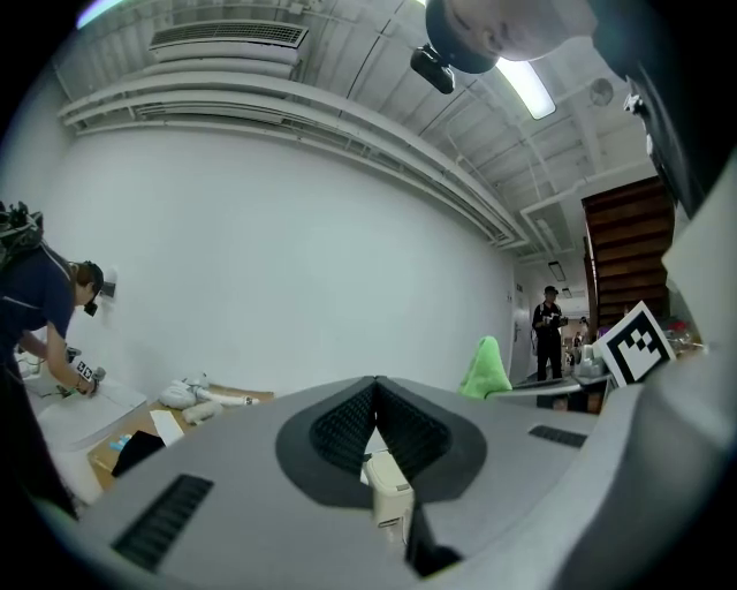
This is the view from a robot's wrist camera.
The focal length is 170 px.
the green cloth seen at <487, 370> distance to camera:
19.0 centimetres
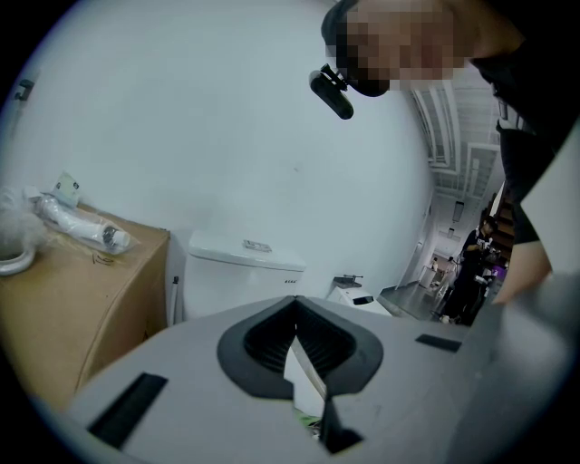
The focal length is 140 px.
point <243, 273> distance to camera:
34.5 centimetres
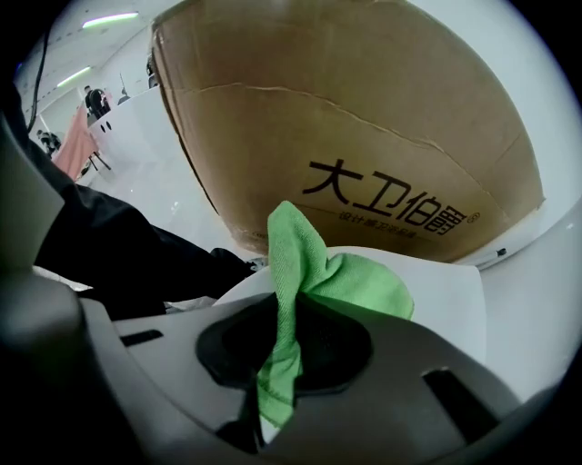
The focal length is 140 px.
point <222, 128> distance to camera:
15.2 centimetres
